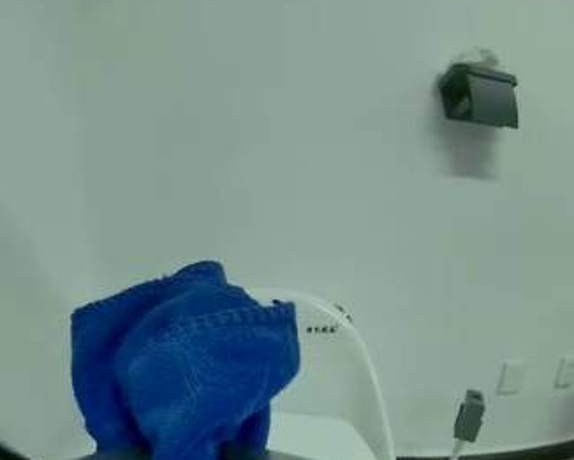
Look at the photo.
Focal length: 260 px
distance from camera to the blue terry cloth at pixel (180, 374)? 7.1 centimetres.
For this image, determine the depth of pixel (351, 367). 37.7 centimetres.
camera to pixel (390, 175) distance pls 68.1 centimetres.
Measure how much further back pixel (161, 78) is relative to pixel (11, 154). 27.0 centimetres.
need distance pixel (316, 284) to the blue terry cloth at pixel (180, 374) 62.0 centimetres.
